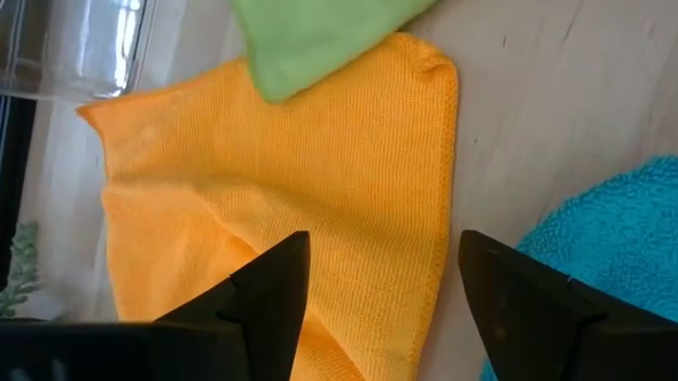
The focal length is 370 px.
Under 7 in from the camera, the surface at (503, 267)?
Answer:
yes
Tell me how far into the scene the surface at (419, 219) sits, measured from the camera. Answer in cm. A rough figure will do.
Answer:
18 cm
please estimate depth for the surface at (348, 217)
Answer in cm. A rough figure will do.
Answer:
19 cm
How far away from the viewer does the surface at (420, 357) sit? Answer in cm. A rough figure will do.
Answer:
18 cm
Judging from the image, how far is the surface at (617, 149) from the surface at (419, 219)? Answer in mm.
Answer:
86 mm
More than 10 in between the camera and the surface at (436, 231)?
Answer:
no
